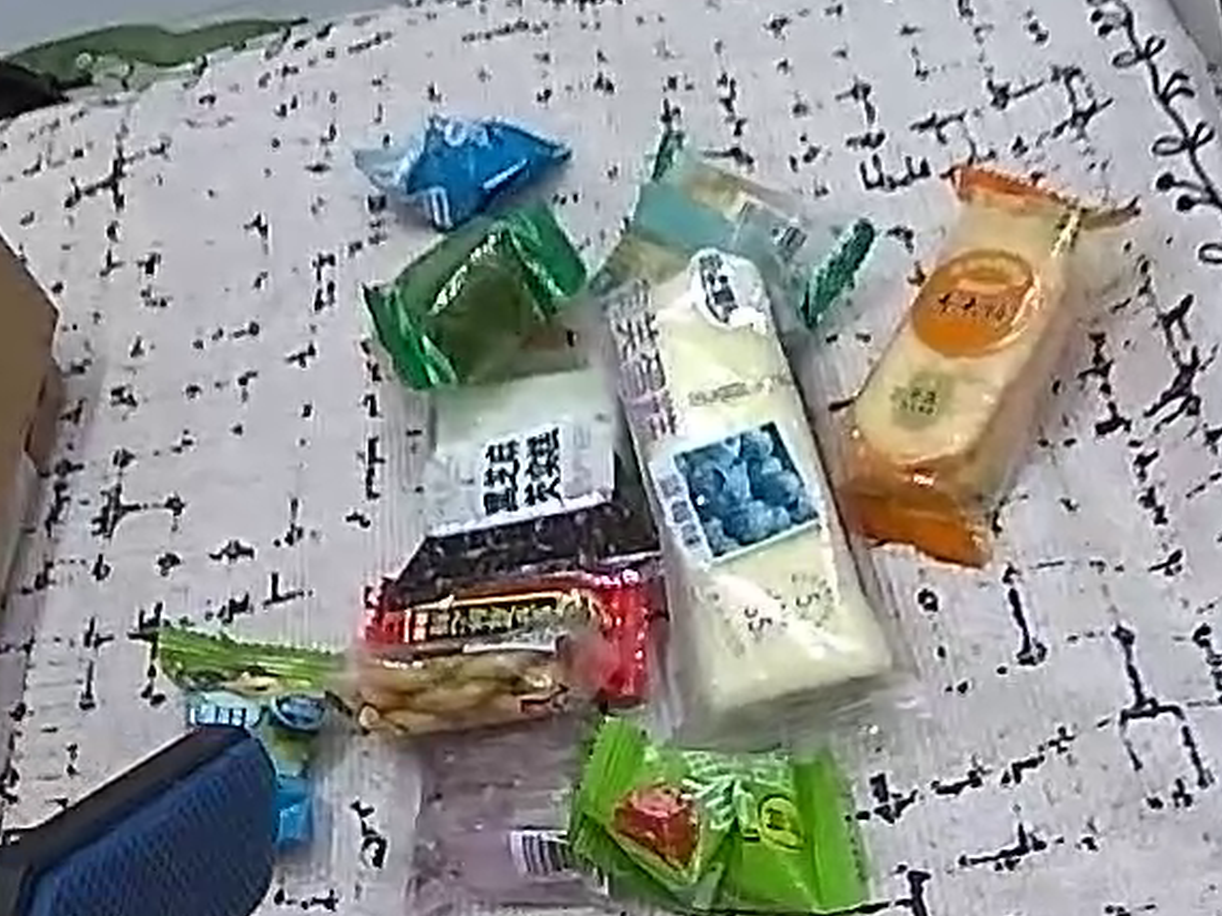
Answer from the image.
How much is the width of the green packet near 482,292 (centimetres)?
Around 3.7 cm.

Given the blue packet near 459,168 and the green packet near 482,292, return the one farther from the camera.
The blue packet.

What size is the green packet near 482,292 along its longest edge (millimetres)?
Around 55 mm.

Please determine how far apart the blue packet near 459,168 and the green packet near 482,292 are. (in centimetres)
Around 8.5 cm.

